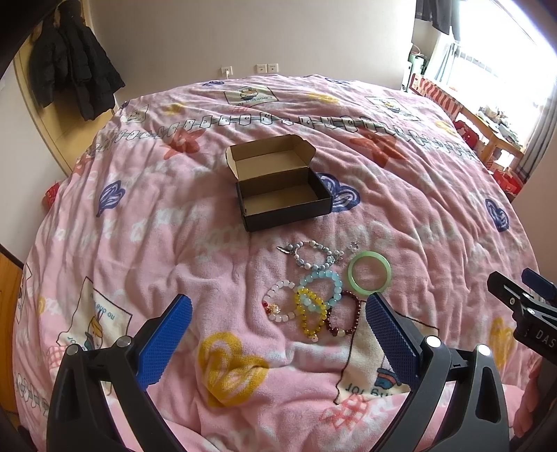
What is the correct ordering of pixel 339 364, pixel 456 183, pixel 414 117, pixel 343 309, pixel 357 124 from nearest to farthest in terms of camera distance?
pixel 339 364, pixel 343 309, pixel 456 183, pixel 357 124, pixel 414 117

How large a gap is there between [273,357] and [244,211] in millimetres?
223

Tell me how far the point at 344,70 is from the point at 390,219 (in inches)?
67.73

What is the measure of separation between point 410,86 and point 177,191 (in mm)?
2266

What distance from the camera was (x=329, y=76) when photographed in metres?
1.388

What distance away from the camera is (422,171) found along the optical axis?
1.414 ft

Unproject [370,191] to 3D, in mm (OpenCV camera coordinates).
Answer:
(192, -97, 403)

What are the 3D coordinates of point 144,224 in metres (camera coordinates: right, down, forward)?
(-0.265, -0.029, 0.369)

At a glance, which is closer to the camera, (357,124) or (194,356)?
(194,356)

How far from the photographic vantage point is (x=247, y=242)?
355 mm

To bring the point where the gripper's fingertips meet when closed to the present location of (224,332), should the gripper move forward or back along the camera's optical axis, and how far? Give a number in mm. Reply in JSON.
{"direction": "forward", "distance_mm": 131}

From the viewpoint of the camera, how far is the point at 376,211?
1.243 feet

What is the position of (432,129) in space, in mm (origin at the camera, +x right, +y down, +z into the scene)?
(594, -419, 575)

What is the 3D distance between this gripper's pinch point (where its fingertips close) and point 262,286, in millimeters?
186

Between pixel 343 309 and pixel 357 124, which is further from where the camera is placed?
pixel 357 124

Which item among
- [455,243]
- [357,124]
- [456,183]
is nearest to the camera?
[455,243]

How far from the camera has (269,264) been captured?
0.331 meters

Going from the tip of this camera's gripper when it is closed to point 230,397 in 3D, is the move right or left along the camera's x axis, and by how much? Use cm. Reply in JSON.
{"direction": "left", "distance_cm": 5.8}

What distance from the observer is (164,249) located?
0.344 metres

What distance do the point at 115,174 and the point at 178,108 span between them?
1.214ft

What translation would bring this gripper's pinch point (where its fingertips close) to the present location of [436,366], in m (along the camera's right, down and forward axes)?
(0.057, 0.011, -0.080)

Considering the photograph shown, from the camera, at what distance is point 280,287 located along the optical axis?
31.5cm

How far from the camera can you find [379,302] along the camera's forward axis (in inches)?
4.01

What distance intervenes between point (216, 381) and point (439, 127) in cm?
104.2

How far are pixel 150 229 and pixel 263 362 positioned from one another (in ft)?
1.019

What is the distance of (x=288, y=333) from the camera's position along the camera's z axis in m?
0.283
